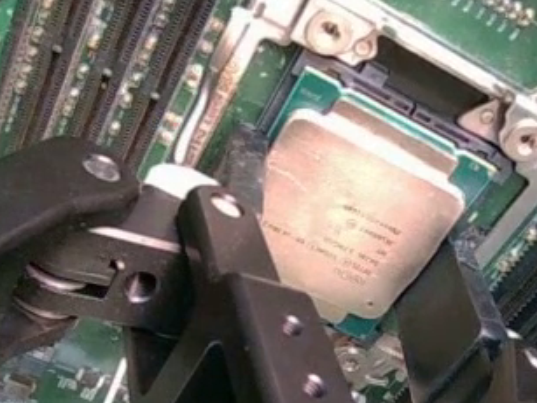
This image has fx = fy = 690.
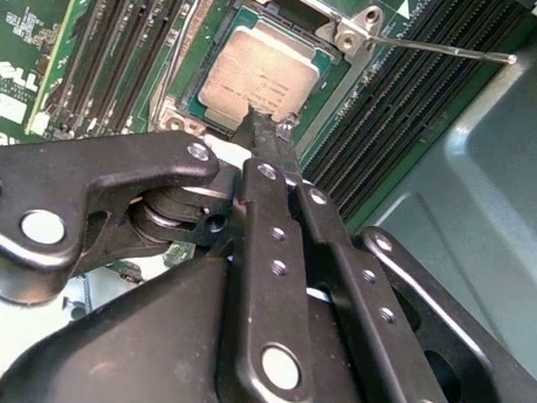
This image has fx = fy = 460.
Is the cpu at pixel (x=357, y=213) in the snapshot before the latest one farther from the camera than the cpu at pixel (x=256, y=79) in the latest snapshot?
No

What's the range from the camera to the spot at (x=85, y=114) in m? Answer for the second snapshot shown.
0.204

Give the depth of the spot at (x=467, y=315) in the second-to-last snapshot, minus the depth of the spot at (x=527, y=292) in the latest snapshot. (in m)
-0.037

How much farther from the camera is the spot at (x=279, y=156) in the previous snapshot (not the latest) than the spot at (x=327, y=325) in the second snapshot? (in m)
0.053

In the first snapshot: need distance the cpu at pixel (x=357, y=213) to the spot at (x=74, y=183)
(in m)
0.065

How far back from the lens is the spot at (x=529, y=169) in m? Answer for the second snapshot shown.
0.185

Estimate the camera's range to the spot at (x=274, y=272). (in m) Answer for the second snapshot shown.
0.081

